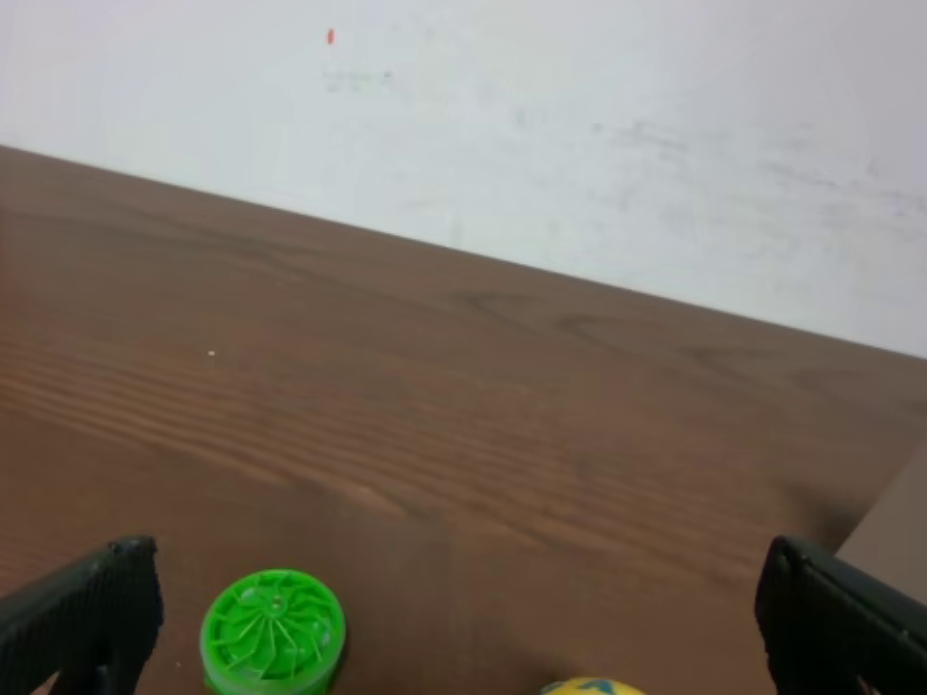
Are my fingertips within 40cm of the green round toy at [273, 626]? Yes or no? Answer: Yes.
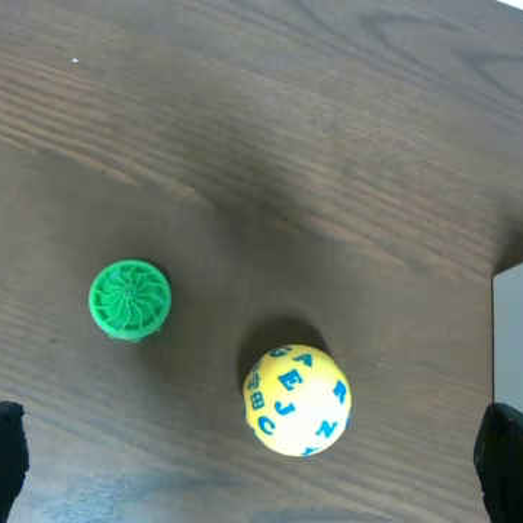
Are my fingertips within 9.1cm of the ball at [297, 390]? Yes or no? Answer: No.
